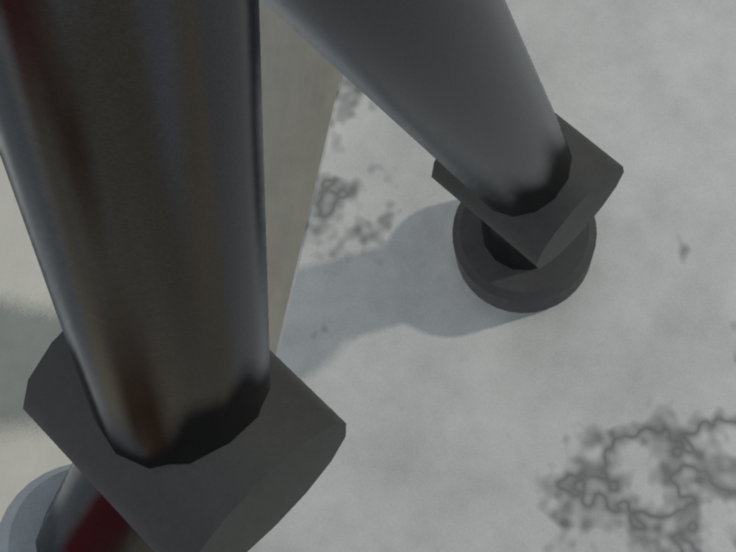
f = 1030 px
Answer this for the image: the spot at column 472, row 251 closer to the camera than the spot at column 93, row 268? Write 1 for yes and 0 for no. -> 0
distance camera the spot at column 577, row 55
Answer in centimeters. -> 58.4
Determine whether the spot at column 148, row 57 is positioned at a distance of less than 6.7cm from the camera. Write 1 for yes and 0 for no. -> 0
Say the depth of the spot at column 674, row 397. Answer in centimeters. -> 53.0
Camera distance of the spot at column 72, row 500? Answer in centimeters. -> 27.5
